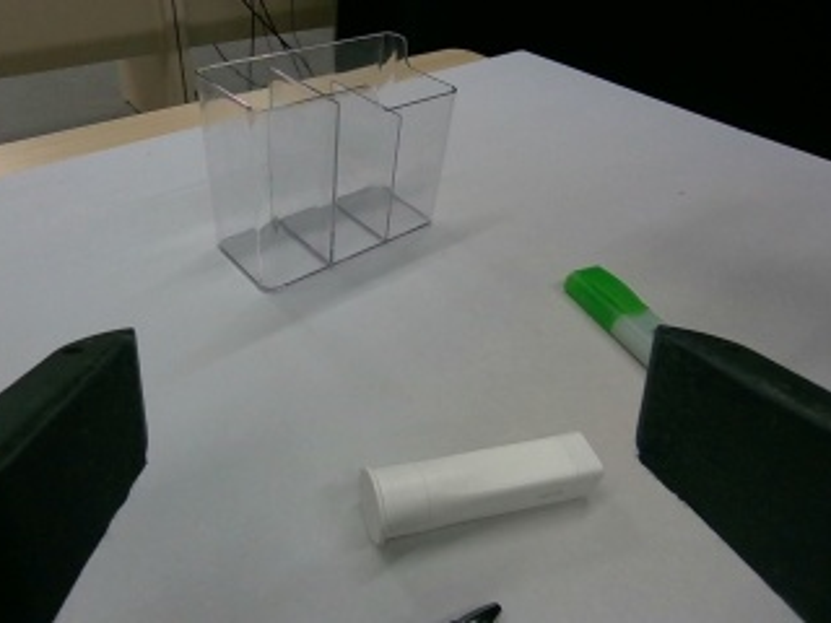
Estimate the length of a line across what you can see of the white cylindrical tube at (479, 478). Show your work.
Physical size ≈ 2.2 cm
Edges: (474, 454), (488, 514)
Size in pixels = √((488 − 474)² + (514 − 454)²) = 62 px
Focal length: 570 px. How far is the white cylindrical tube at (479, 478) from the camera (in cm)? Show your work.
Depth = focal length × physical size ÷ size in pixels = 570 × 2.2 ÷ 62 = 20.2 cm
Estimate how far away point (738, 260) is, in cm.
35.0
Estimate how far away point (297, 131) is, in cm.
25.2
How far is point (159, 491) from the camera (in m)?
0.215
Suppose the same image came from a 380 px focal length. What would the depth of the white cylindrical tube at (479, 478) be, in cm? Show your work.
Depth = focal length × physical size ÷ size in pixels = 380 × 2.2 ÷ 62 = 13.5 cm
